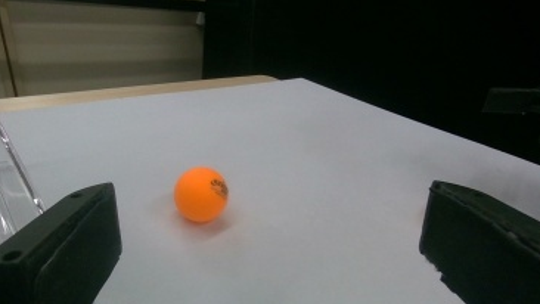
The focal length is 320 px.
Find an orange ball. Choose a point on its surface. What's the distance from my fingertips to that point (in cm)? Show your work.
Where the fingertips would meet: pixel (265, 195), depth ≈ 11.4 cm
Orange ball: pixel (201, 191), depth ≈ 21.9 cm
Forward = object depth − fingertip depth = 21.9 − 11.4 = 10.5 cm
Right of the fingertips ≈ -3.4 cm
Down from the fingertips ≈ 0.4 cm
Straight-line distance = √(forward² + right² + down²) = √(10.5² + (-3.4)² + 0.4²) = 11.0 cm
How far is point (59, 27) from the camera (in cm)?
131.4
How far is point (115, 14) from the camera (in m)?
1.427
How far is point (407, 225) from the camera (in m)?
0.278
